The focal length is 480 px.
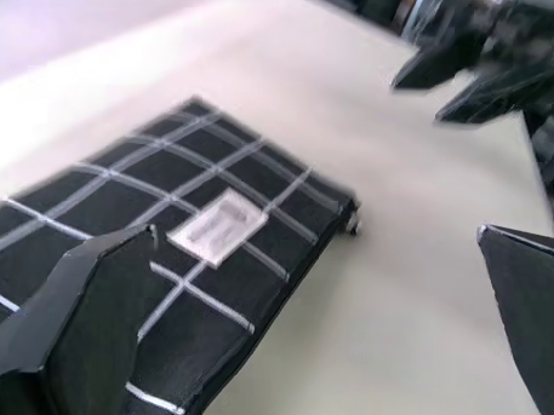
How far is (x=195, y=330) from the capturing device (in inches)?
7.21

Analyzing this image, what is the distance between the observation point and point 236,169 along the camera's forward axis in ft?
0.897

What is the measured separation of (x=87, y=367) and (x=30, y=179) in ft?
0.605

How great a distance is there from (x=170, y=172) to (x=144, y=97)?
0.092 metres

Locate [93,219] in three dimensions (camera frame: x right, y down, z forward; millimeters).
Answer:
(-81, 5, 212)

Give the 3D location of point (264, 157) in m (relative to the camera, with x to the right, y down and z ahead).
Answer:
(-0.007, -0.030, 0.293)

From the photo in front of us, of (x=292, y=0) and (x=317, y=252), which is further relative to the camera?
(x=292, y=0)

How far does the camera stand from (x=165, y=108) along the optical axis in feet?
1.046

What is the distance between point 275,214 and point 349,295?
0.197ft

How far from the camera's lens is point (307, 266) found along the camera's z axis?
0.776 ft

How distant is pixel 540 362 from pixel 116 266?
7.3 centimetres

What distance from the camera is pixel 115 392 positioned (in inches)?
3.05

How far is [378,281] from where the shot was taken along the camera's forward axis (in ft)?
0.909

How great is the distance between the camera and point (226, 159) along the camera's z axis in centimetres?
27.7

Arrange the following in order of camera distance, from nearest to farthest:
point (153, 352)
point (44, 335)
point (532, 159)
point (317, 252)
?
point (44, 335) < point (153, 352) < point (317, 252) < point (532, 159)

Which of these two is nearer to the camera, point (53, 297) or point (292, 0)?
point (53, 297)

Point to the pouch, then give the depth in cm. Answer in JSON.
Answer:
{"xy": [133, 281], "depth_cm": 8.9}

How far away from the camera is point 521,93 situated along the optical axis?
267 mm
